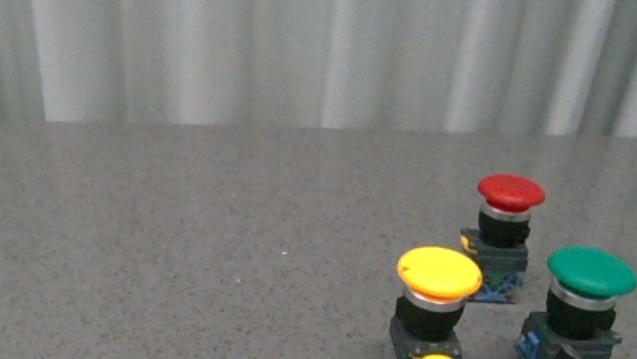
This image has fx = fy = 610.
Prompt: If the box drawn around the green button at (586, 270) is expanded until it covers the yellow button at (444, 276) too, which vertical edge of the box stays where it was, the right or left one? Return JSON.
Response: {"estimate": "right"}

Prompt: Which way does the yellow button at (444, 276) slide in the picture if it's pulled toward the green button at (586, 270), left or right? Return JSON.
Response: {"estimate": "right"}

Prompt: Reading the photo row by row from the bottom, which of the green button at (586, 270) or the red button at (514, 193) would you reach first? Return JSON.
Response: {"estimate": "the green button"}

